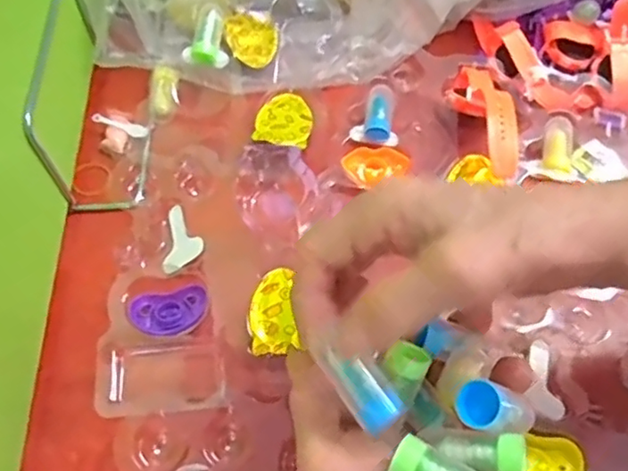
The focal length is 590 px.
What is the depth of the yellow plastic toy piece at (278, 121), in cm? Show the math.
Endpoints: (255, 116), (313, 126)
Real size: about 4.2 cm
Size in the image = sqrt((313 - 255)^2 + (126 - 116)^2) = 59 px
Depth = focal length * real size / size in the image = 590 * 4.2 / 59 = 42.0 cm
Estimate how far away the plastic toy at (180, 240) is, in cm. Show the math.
Endpoints: (179, 204), (170, 275)
Real size: about 4.6 cm
Size in the image = sqrt((179 - 170)^2 + (275 - 204)^2) = 72 px
Depth = focal length * real size / size in the image = 590 * 4.6 / 72 = 37.7 cm
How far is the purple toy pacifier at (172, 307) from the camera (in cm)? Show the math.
Endpoints: (128, 319), (207, 305)
Real size: about 4.8 cm
Size in the image = sqrt((207 - 128)^2 + (319 - 305)^2) = 80 px
Depth = focal length * real size / size in the image = 590 * 4.8 / 80 = 35.4 cm
